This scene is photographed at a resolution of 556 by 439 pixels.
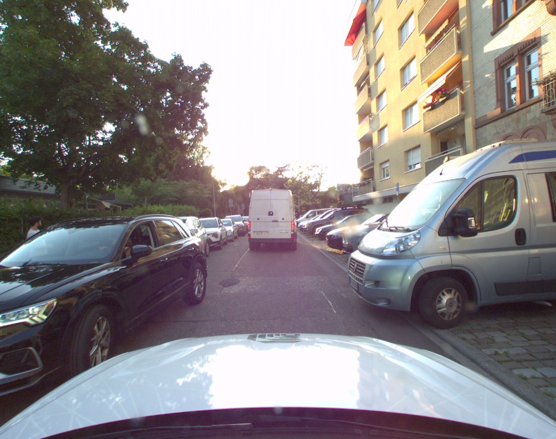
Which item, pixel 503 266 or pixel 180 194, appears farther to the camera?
pixel 180 194

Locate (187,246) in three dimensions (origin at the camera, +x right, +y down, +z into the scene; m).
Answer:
(-1.56, 0.45, 5.48)

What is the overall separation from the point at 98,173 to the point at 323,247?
36.9ft

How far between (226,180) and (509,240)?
68.9 meters

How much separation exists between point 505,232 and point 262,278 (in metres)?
5.10

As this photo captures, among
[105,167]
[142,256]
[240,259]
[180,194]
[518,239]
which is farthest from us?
[180,194]

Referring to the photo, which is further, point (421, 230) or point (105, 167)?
point (105, 167)

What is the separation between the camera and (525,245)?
172 inches

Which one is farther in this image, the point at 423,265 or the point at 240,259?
the point at 240,259

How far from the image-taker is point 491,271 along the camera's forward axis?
438cm

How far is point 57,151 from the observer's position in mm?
12969

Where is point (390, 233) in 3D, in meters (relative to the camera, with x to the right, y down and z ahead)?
(1.69, 0.21, 4.99)

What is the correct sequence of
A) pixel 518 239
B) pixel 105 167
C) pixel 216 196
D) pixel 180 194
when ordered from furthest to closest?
pixel 216 196, pixel 180 194, pixel 105 167, pixel 518 239

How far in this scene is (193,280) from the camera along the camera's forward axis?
5.36m

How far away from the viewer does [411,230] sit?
15.2 feet

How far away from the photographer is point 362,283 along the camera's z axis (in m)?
4.96

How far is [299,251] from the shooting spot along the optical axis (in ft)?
44.3

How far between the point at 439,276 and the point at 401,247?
593 millimetres

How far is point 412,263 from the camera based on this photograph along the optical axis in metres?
4.39

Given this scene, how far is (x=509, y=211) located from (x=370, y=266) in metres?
1.98

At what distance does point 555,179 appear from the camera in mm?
4462

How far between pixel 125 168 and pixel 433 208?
14363 mm

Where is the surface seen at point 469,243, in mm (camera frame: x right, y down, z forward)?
(2535, 313, 4380)
